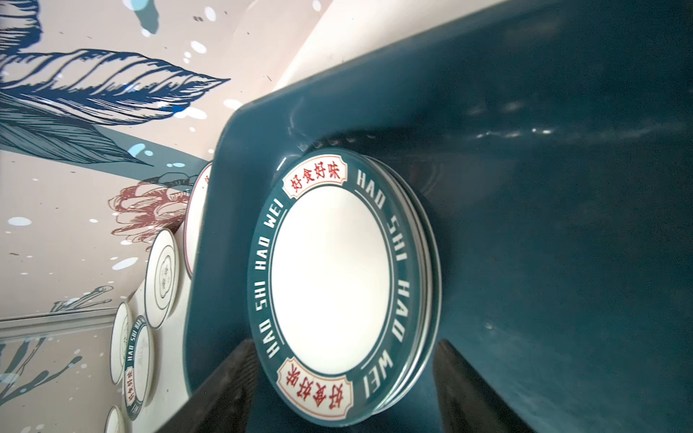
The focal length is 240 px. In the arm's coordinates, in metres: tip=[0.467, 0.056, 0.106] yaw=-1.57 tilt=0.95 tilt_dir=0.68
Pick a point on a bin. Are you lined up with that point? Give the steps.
Bin: pixel (562, 188)
Going straight down, the gripper lands at: (403, 329)
Gap right in the picture: about 0.075 m
Gap up in the picture: about 0.067 m
Picture right, in the arm's axes = (cos(yaw), sin(yaw)) = (cos(-1.57), sin(-1.57)) = (0.001, -1.000)
Picture up, in the arm's axes = (-sin(yaw), cos(yaw)) = (1.000, 0.001)
Move = gap right * picture right + gap up * picture up = 0.075 * (0.001, -1.000) + 0.067 * (1.000, 0.001) = (0.067, -0.075) m
Goal = tip + move = (0.467, 0.056) + (0.067, -0.075) = (0.534, -0.019) m
Length of the move = sqrt(0.067^2 + (-0.075)^2) = 0.101 m
Lined up (within 0.02 m)? 0.101 >= 0.02, so no
